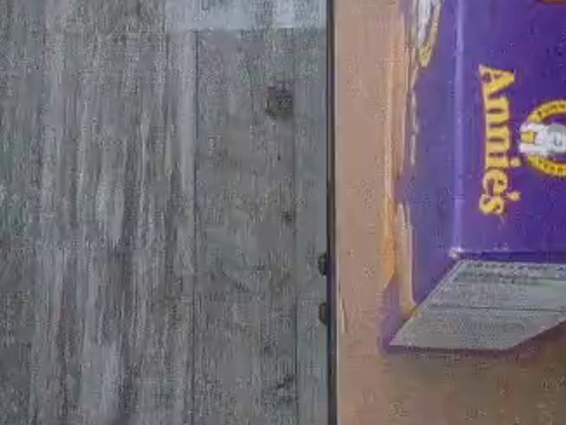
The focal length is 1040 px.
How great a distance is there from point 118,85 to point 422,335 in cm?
22.3

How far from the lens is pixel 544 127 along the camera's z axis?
8.44 inches

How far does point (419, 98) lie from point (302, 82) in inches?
9.40

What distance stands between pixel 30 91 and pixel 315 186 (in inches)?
5.75

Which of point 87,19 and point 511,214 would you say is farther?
point 87,19

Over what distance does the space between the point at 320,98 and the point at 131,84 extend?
0.300ft

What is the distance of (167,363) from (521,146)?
289 millimetres

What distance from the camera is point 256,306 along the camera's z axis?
47.8 cm

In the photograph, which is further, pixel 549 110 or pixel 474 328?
pixel 474 328

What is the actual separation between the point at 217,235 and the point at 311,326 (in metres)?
0.061

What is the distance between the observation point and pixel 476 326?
0.321m

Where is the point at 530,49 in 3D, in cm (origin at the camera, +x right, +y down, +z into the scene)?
(5.0, -3.3, 21.8)

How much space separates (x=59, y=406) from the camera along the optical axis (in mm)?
468

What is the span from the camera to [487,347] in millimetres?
376

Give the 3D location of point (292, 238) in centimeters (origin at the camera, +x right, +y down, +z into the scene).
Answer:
(0.4, 1.2, 48.5)

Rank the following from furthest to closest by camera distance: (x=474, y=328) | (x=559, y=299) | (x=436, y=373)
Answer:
(x=436, y=373), (x=474, y=328), (x=559, y=299)

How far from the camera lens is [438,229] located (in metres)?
0.231

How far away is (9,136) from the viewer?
49.7cm

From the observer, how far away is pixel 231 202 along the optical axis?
1.605ft

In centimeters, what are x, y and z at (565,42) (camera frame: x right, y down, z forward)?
(5.7, -3.4, 21.8)

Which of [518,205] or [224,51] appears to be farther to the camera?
[224,51]

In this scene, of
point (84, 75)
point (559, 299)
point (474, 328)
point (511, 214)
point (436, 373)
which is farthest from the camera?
point (84, 75)

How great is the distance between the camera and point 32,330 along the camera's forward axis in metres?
0.476
